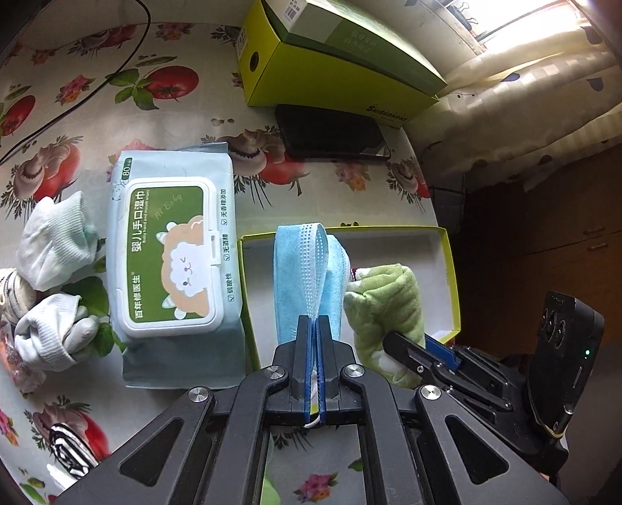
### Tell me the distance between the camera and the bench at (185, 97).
20.5cm

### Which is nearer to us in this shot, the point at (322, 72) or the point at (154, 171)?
the point at (154, 171)

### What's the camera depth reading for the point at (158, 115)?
18.9cm

